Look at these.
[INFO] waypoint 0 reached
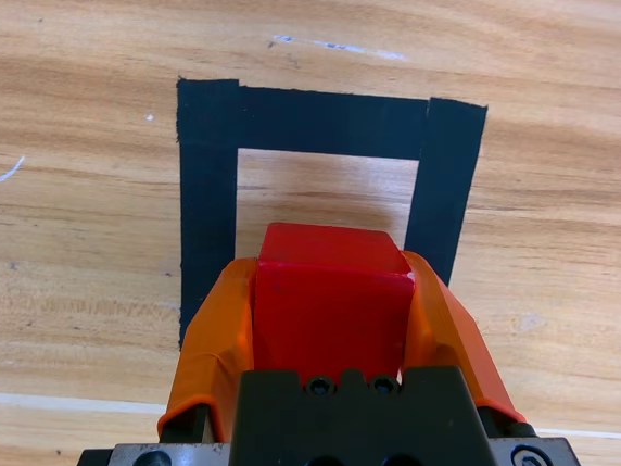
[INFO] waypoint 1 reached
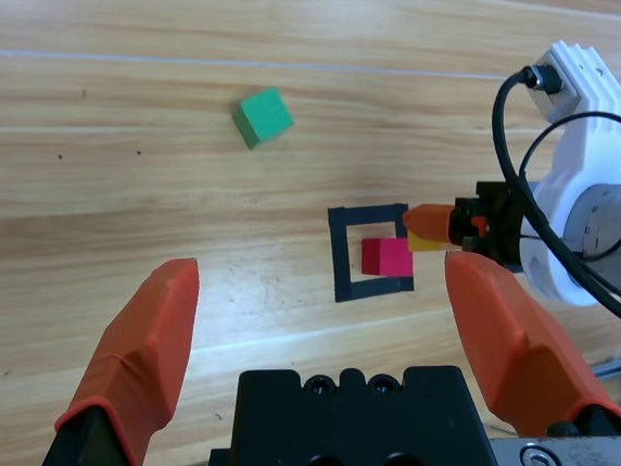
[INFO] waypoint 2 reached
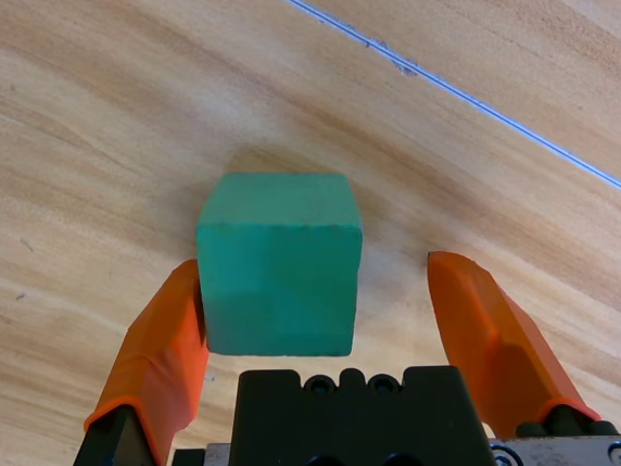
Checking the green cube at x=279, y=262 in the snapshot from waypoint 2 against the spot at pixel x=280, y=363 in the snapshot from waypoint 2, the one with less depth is the green cube at x=279, y=262 in the snapshot from waypoint 2.
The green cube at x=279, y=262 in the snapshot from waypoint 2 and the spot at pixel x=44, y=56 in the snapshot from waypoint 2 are 9.1 cm apart.
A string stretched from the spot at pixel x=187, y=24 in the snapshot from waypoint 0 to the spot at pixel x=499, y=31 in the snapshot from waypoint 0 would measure 9.8 cm.
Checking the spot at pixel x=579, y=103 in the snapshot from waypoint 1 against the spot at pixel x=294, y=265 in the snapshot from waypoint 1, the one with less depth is the spot at pixel x=579, y=103 in the snapshot from waypoint 1.
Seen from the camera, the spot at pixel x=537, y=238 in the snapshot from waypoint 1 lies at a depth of 25.7 cm.
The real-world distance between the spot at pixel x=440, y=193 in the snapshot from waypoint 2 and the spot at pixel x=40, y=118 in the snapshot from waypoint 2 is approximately 12.7 cm.
